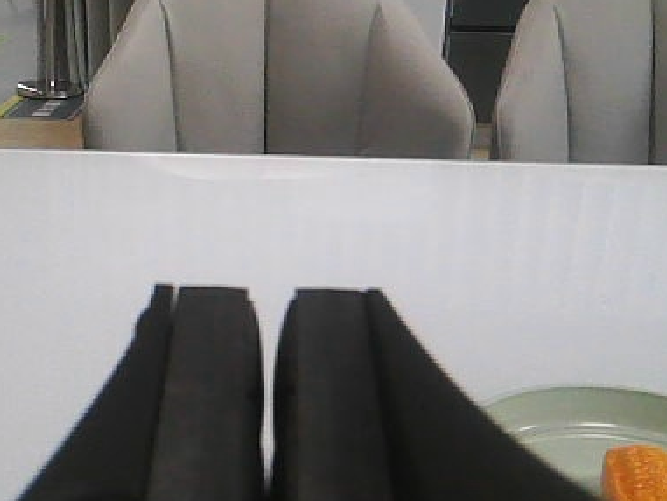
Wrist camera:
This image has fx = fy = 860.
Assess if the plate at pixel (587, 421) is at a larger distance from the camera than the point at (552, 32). no
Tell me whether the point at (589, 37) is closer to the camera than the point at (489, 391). no
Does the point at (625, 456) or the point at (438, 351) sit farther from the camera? the point at (438, 351)
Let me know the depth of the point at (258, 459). 8.5 centimetres
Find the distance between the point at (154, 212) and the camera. 72.1 centimetres
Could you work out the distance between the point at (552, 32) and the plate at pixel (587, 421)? 81.7 centimetres
